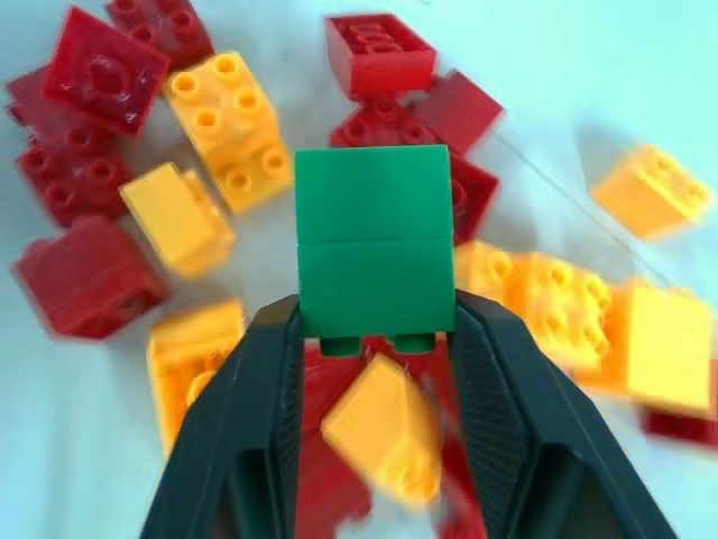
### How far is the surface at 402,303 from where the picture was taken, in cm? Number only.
9.0

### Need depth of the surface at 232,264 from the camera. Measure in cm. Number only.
16.7

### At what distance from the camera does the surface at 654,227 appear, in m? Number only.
0.177

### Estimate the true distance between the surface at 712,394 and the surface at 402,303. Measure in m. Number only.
0.127

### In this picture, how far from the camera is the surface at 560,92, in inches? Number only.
8.2

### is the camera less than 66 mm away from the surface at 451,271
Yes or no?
no

